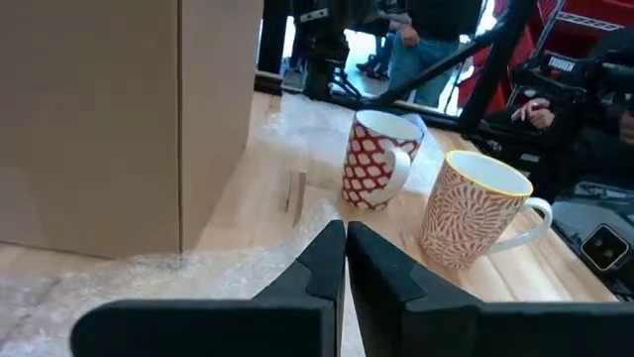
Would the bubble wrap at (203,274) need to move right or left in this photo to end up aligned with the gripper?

right

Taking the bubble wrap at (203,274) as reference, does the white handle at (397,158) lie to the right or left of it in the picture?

right

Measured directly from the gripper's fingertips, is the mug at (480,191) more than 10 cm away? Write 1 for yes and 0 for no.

1

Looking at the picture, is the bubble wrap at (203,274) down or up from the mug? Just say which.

down

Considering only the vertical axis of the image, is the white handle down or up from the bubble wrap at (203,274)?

up

